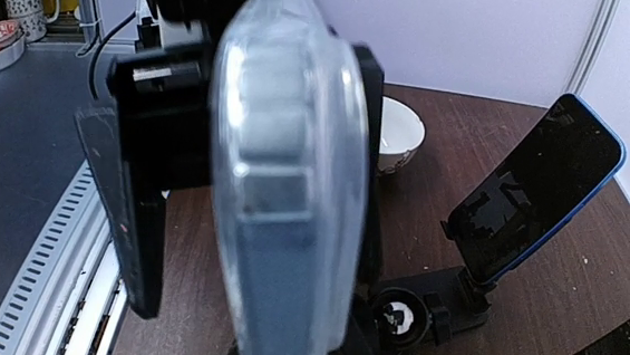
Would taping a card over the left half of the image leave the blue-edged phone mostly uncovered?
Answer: yes
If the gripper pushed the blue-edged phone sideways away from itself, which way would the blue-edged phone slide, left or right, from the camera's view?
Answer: right
